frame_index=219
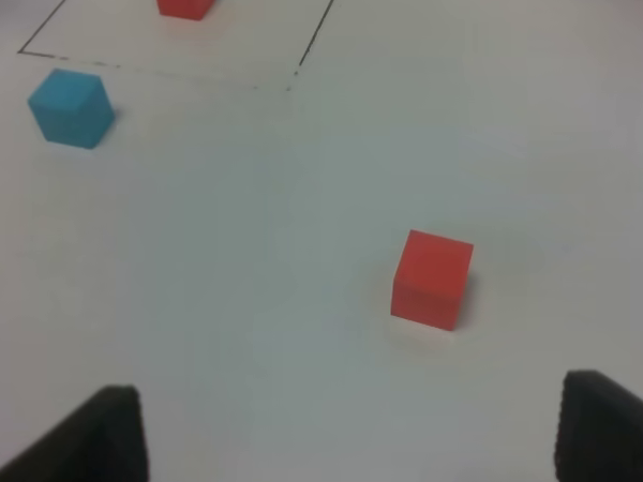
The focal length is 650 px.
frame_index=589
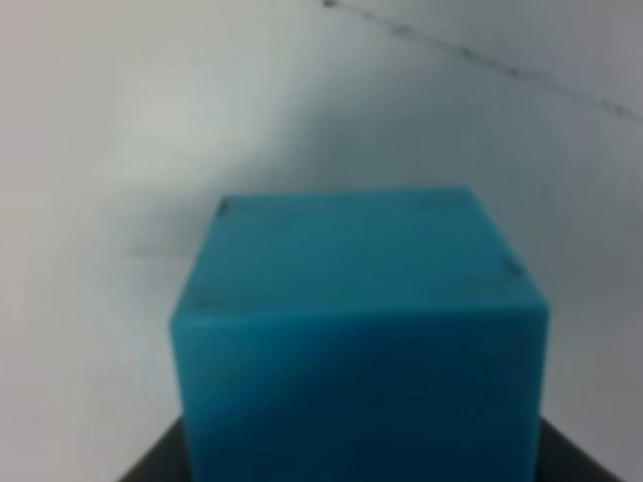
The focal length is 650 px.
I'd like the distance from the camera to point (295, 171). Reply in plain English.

It's roughly 152 mm from the lens.

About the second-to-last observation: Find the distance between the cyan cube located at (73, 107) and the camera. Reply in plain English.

Close to 466 mm.

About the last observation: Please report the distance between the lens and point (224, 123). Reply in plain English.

149 mm or so.

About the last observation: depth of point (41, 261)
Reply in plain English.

156 mm, roughly.

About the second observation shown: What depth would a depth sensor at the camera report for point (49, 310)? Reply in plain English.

Estimated at 159 mm.

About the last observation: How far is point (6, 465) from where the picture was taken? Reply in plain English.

About 170 mm from the camera.

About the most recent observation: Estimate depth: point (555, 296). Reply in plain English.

I'd say 161 mm.

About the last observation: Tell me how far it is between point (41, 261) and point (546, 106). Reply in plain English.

Roughly 123 mm in a straight line.

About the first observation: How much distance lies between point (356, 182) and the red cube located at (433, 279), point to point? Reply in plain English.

Roughly 121 mm.

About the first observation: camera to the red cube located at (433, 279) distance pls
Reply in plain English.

That's 373 mm.

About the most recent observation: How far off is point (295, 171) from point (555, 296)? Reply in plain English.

It comes to 71 mm.

